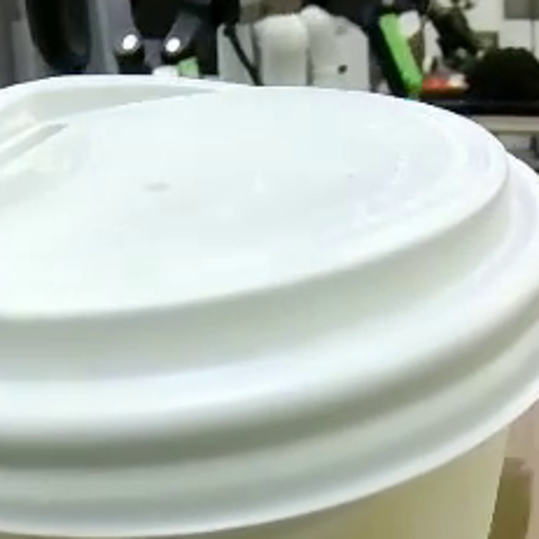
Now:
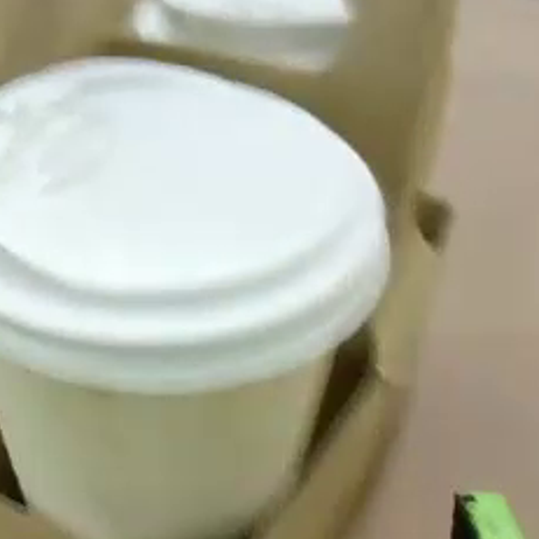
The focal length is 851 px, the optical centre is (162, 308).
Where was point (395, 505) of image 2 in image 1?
out of view
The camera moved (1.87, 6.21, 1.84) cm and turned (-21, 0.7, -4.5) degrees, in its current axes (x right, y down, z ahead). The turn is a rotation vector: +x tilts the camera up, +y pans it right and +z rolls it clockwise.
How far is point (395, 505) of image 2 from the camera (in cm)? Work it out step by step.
Match in image 1: out of view, so can't triangulate
Depth by eye ≈ 30.0 cm
